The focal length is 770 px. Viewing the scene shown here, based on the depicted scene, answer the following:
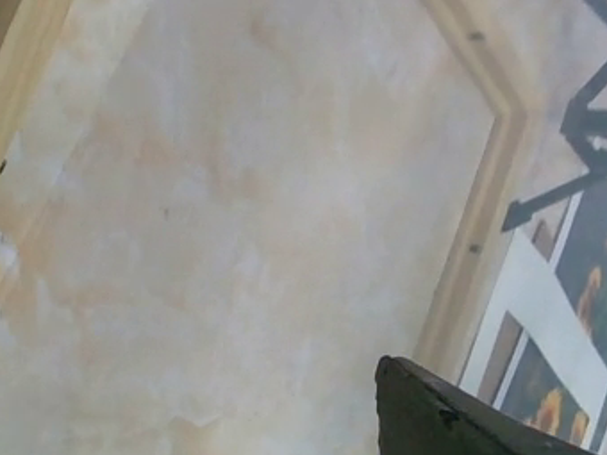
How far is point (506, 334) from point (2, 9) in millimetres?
425

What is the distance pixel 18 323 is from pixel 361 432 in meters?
0.236

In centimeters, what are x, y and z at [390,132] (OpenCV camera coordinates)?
(4.0, -4.6, 39.7)

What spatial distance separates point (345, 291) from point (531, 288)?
23.2 centimetres

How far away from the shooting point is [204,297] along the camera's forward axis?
0.992 ft

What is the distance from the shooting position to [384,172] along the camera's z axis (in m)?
0.398

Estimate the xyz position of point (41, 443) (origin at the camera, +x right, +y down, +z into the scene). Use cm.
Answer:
(-8.8, 7.3, 24.5)

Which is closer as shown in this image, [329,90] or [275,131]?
[275,131]

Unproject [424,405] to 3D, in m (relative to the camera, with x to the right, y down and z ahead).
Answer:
(0.019, 0.029, 0.127)

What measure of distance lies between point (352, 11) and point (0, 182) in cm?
19.3

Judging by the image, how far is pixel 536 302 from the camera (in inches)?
23.07

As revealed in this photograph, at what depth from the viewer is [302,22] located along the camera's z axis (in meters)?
0.328

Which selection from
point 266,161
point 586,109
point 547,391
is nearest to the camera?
point 266,161

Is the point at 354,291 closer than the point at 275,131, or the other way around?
the point at 275,131

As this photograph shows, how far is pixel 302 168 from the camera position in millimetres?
343

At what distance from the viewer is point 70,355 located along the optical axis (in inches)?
9.88

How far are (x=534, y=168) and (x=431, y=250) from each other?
0.136m

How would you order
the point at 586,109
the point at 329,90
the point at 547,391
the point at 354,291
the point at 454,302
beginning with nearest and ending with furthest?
the point at 329,90 → the point at 354,291 → the point at 454,302 → the point at 586,109 → the point at 547,391

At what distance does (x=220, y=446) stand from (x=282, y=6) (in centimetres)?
18.3

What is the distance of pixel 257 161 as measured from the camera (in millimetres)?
317

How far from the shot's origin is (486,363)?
53.3 cm

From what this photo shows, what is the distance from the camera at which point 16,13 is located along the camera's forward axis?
0.215 m

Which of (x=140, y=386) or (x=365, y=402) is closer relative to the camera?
(x=140, y=386)
